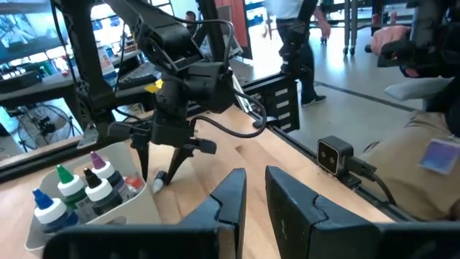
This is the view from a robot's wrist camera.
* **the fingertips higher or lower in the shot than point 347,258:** higher
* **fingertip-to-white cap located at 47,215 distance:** 286 mm
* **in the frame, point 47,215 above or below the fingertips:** below
